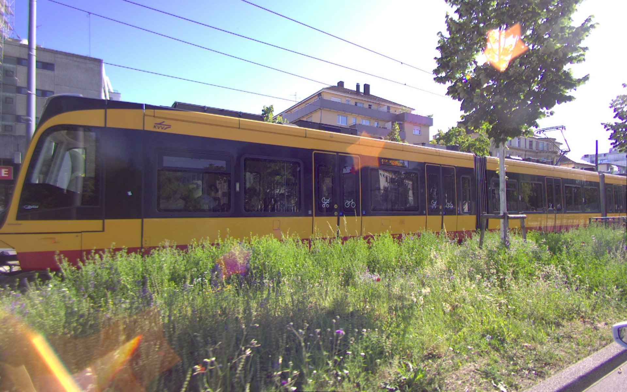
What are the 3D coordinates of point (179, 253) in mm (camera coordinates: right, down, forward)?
(-2341, 908, 5518)

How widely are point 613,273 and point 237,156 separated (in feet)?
23.1

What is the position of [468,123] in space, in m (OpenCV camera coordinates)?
(2.97, -1.40, 6.26)

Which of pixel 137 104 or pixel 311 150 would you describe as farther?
pixel 311 150

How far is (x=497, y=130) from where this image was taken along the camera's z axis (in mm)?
6124

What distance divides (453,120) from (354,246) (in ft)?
10.7

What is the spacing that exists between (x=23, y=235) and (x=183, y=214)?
2.39 m

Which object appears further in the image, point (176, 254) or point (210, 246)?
point (210, 246)

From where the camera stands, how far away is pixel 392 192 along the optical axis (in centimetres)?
970

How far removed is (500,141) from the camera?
6353 mm

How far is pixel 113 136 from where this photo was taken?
581cm

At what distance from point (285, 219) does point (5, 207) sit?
192 inches

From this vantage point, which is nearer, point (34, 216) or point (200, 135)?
point (34, 216)

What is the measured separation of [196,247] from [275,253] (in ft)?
5.31

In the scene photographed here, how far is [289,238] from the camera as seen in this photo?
637 centimetres

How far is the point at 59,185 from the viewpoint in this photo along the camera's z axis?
537 cm

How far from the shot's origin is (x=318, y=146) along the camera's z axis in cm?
807

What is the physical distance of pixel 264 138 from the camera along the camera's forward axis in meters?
7.31

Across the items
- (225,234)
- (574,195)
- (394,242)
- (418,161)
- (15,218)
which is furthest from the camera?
(574,195)

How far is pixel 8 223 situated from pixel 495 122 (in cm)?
860

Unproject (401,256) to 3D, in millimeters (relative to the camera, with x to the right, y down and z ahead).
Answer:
(1754, 1145, 6550)

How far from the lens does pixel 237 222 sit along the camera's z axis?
693 cm

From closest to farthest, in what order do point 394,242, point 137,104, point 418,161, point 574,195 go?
point 137,104 < point 394,242 < point 418,161 < point 574,195
